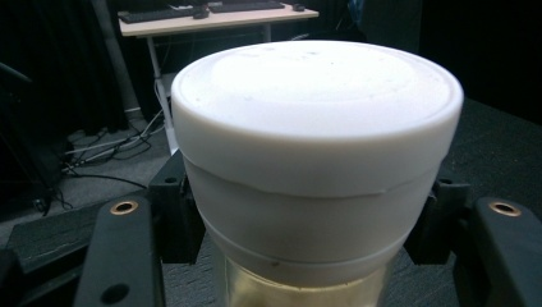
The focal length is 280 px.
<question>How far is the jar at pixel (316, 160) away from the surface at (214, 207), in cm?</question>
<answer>Straight line: 2.8 cm.</answer>
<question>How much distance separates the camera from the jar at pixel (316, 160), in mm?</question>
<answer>Its depth is about 49 mm.</answer>
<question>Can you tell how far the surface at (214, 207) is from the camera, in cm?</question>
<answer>The depth is 6.4 cm.</answer>
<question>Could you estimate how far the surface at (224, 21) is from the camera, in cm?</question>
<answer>173.4 cm.</answer>
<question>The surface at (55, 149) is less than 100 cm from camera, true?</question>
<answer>Nope</answer>
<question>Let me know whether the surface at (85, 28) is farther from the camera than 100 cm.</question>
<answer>Yep</answer>
